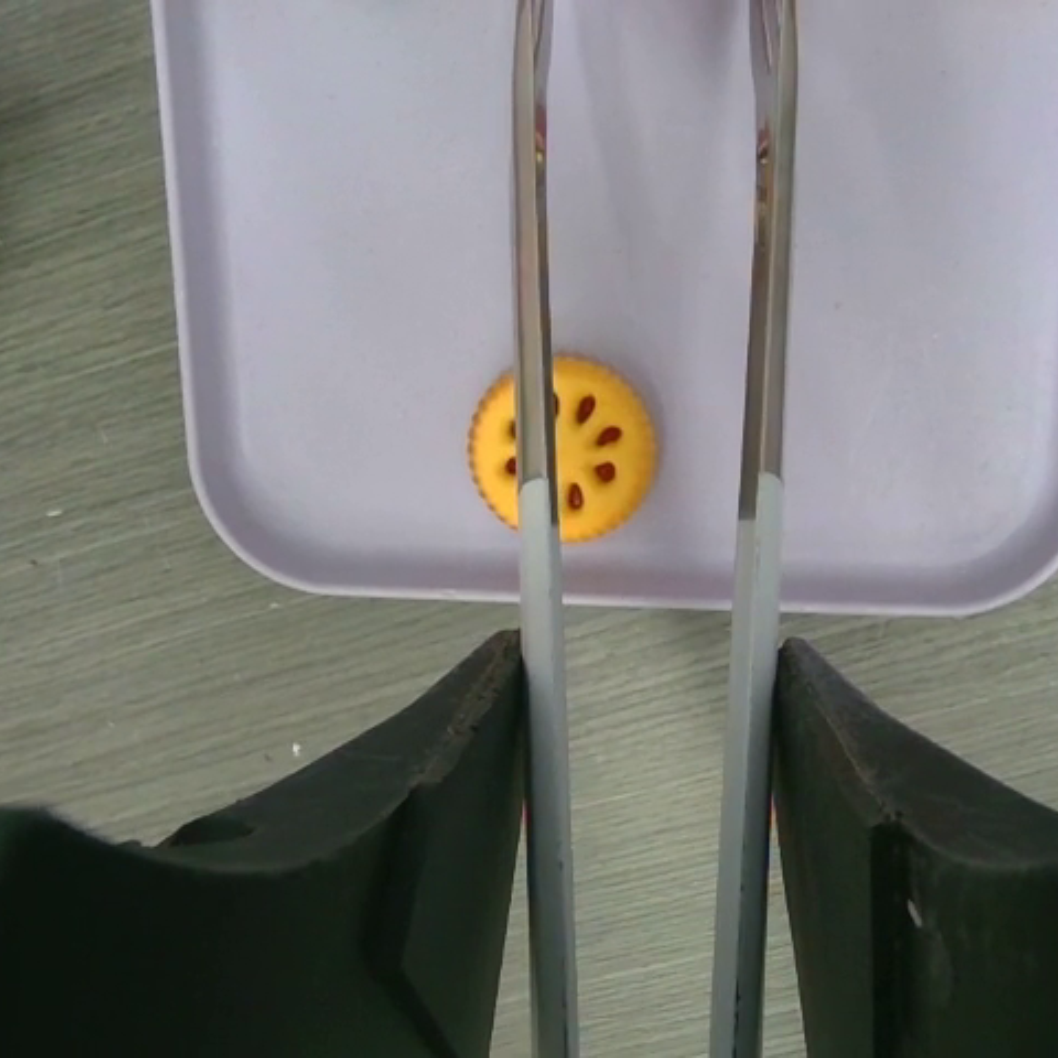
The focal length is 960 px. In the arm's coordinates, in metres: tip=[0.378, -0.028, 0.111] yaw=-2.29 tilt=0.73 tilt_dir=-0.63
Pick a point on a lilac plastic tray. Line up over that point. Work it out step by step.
Lilac plastic tray: pixel (336, 98)
Where the gripper would land: (680, 557)
Error right in the image: about -0.083 m
Error up in the image: about 0.111 m
Image right, in the arm's axes = (cos(yaw), sin(yaw)) = (cos(-2.29), sin(-2.29)) = (-0.659, -0.752)
Image up, in the arm's axes = (-sin(yaw), cos(yaw)) = (0.752, -0.659)
Move = error right * image right + error up * image up = -0.083 * (-0.659, -0.752) + 0.111 * (0.752, -0.659) = (0.138, -0.011) m
Goal = tip + move = (0.378, -0.028) + (0.138, -0.011) = (0.516, -0.039) m
Length of the move = sqrt(0.138^2 + (-0.011)^2) = 0.138 m
Lined up before moving (within 0.02 m)? 0.138 >= 0.02, so no
